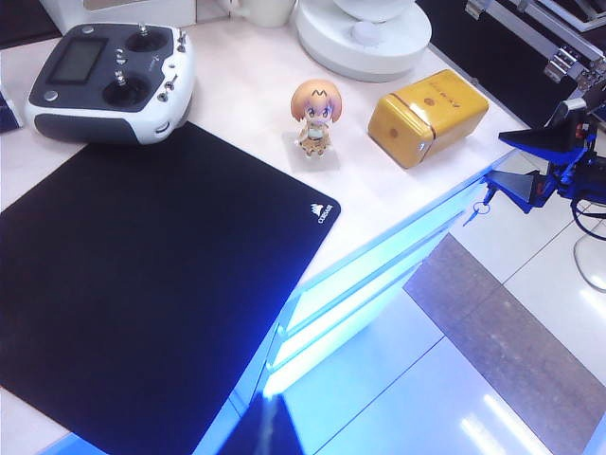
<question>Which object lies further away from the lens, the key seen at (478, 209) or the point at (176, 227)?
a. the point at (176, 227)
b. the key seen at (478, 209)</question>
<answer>b. the key seen at (478, 209)</answer>
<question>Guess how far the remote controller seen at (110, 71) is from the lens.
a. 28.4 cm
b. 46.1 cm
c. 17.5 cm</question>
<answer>b. 46.1 cm</answer>
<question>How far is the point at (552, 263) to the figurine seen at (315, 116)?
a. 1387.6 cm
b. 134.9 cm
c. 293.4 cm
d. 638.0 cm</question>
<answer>b. 134.9 cm</answer>
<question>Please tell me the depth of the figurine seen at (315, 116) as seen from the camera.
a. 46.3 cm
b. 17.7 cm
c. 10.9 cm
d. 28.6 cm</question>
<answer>a. 46.3 cm</answer>
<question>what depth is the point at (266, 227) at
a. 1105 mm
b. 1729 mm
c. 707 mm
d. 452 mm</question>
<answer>d. 452 mm</answer>
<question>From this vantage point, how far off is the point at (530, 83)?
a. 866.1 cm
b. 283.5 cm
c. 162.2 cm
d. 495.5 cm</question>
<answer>c. 162.2 cm</answer>
